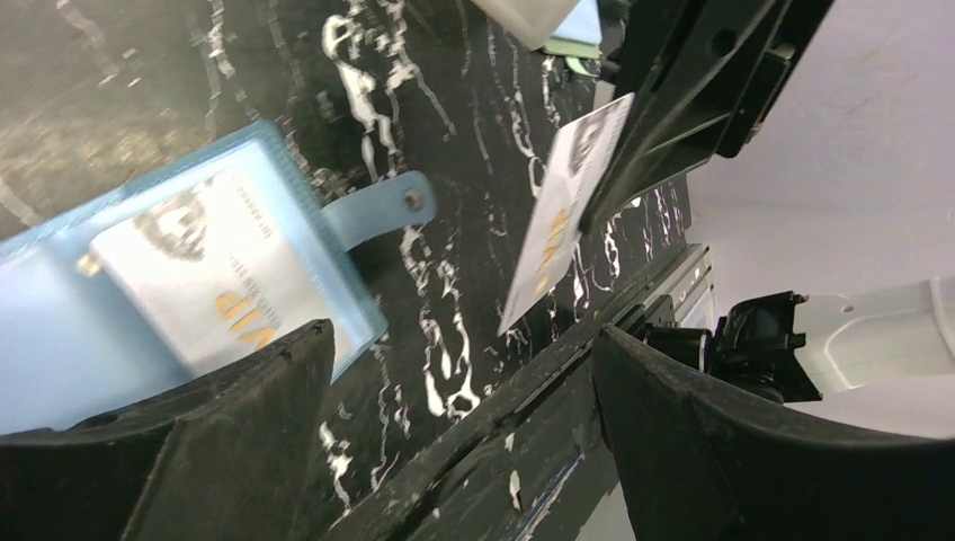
If the pale VIP credit card near (225,276) slid straight toward the gripper, which way would it move across this image, right or left? right
Seen from the wrist camera, if the arm fetches the pale VIP credit card near (225,276) and brings it back to the gripper's starting point, is the trip back a move to the left? no
